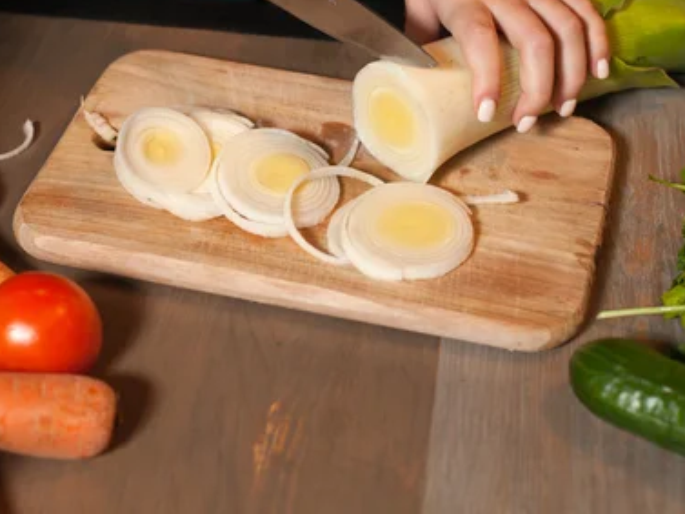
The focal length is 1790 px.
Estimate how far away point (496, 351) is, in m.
0.866
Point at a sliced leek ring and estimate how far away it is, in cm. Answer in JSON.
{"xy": [407, 231], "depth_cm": 89.2}
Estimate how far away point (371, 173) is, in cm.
95.0
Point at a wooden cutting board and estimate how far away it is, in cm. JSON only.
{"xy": [238, 264], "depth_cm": 88.6}
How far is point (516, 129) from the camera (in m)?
0.965
